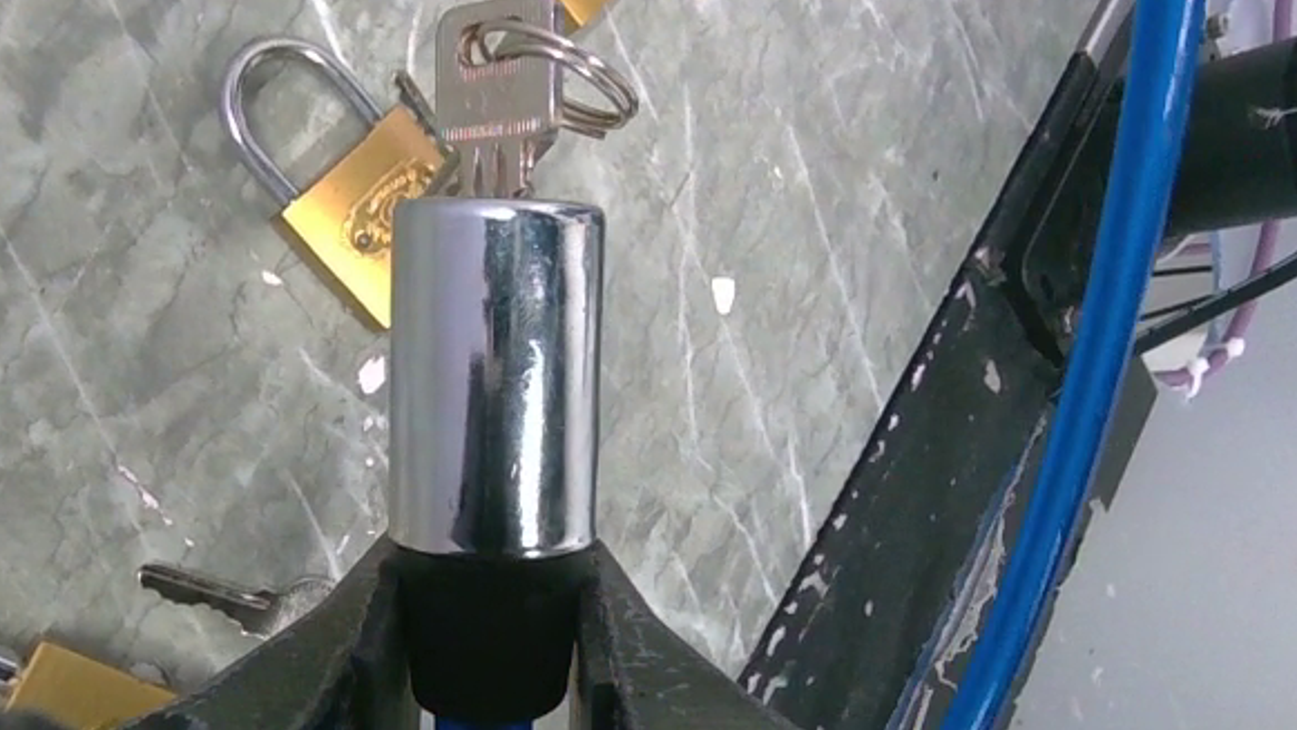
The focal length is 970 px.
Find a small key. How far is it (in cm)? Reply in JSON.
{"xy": [260, 608], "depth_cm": 19.1}
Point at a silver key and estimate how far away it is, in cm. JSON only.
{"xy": [496, 94], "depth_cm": 11.3}
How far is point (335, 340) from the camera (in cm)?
20.1
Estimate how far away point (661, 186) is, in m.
0.253
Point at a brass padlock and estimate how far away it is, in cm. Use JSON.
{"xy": [63, 686], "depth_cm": 15.9}
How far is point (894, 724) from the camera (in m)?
0.299
